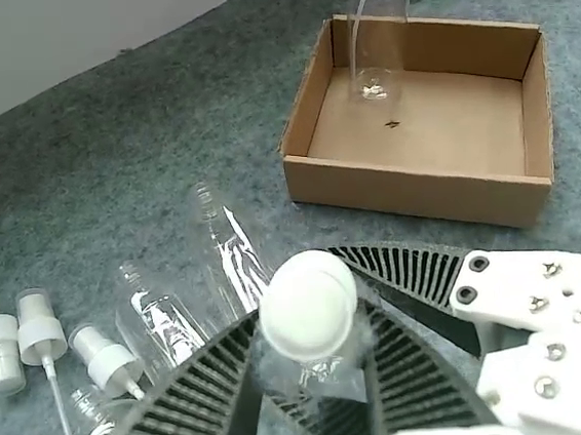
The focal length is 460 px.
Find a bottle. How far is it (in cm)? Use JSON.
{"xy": [155, 322], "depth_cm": 27.1}
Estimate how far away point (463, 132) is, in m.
0.33
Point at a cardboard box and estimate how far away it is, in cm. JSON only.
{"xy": [467, 156], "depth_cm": 31.6}
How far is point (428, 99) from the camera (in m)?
0.35
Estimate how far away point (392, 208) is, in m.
0.29
